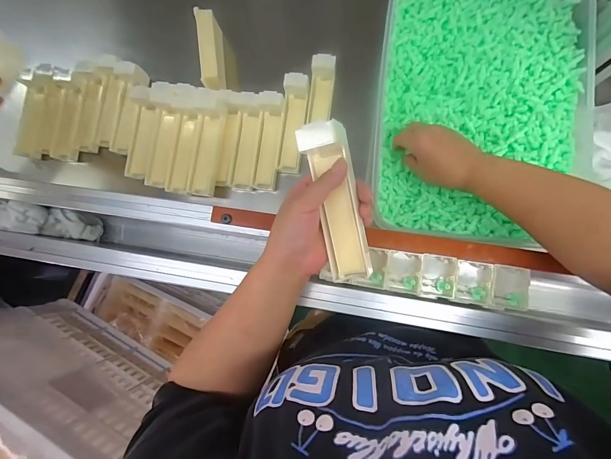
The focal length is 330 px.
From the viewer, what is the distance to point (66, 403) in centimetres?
45.9

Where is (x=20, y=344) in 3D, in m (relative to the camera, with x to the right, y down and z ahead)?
(-0.382, 0.154, 0.444)

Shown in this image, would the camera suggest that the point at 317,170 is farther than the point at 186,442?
Yes

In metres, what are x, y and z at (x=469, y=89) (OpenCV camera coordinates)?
(0.217, -0.185, 0.439)

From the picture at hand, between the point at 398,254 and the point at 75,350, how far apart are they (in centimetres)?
58.4

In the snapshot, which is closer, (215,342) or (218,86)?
(215,342)

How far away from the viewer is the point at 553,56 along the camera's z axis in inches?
16.23

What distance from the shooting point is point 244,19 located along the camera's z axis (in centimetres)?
194.3

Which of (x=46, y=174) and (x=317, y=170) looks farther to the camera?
(x=46, y=174)

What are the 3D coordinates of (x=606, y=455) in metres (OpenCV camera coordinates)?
(0.164, 0.123, 0.181)

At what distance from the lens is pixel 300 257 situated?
29.6 cm

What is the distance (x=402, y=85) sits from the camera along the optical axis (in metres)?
0.457

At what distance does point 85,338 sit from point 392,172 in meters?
0.652

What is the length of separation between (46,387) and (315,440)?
0.437 m

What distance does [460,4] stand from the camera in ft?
1.416

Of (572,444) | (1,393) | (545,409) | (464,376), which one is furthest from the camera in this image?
(1,393)

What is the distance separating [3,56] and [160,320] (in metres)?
0.698

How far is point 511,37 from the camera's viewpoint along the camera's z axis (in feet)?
1.369

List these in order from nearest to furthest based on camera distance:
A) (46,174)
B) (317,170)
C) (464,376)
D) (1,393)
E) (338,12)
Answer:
(464,376)
(317,170)
(1,393)
(46,174)
(338,12)

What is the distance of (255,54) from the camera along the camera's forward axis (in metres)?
2.055

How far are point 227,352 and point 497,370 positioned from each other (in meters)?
0.225

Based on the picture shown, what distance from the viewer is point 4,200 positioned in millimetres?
452

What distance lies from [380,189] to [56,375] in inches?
20.65
